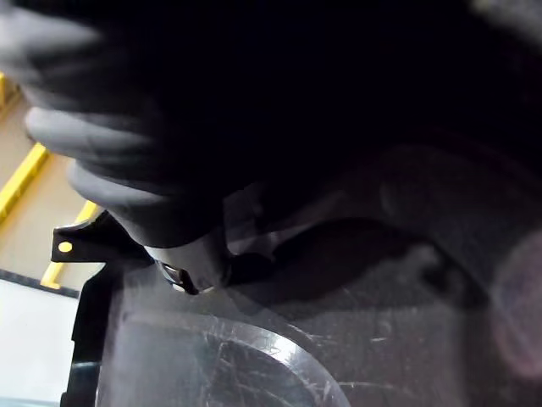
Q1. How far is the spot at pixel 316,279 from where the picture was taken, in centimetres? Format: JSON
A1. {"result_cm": 7.8}

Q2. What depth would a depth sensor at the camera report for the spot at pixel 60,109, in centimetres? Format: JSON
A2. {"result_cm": 4.2}

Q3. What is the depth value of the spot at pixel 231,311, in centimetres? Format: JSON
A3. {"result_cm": 9.6}

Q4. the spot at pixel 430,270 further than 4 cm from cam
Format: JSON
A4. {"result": true}

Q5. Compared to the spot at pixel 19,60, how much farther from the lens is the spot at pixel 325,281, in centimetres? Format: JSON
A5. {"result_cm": 4.0}

